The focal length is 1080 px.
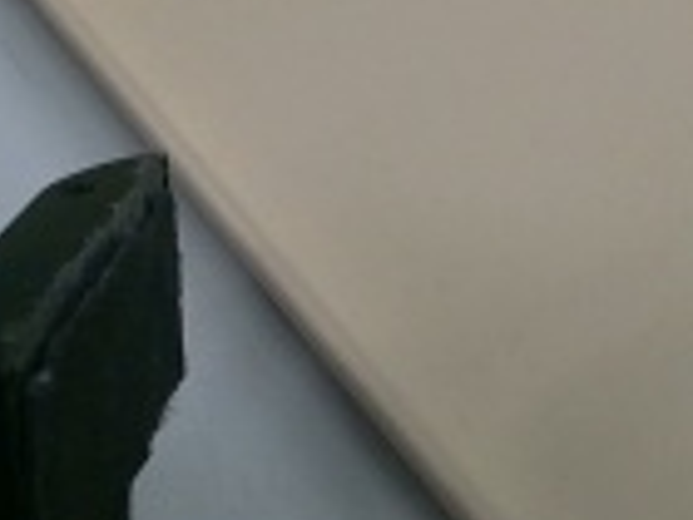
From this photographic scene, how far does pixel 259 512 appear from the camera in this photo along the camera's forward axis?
0.523ft

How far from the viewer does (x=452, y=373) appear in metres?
0.17

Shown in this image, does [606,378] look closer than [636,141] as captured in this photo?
Yes

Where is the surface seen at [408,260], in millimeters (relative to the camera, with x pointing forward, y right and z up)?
(184, 11, 0)

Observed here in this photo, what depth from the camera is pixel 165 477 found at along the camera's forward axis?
0.533 feet

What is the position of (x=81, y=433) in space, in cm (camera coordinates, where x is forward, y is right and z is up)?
(7.8, -1.8, -1.2)

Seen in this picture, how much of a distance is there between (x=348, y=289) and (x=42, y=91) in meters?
0.08

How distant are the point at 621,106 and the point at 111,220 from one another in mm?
142

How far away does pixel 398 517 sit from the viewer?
15.8cm

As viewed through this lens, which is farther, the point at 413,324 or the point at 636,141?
the point at 636,141

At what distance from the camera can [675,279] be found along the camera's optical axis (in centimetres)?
18.2

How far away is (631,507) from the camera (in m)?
0.16

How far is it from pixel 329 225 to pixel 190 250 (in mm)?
24

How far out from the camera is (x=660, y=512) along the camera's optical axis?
157 mm

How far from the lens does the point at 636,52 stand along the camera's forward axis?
0.709 feet

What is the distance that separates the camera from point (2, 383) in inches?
2.73

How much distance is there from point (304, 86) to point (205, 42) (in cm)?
2.4

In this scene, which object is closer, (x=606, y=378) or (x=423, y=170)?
(x=606, y=378)

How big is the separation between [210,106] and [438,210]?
0.160 ft

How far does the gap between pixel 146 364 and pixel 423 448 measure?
7.3cm

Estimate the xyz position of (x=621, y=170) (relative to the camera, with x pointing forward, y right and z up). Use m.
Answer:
(0.197, 0.051, 0.017)
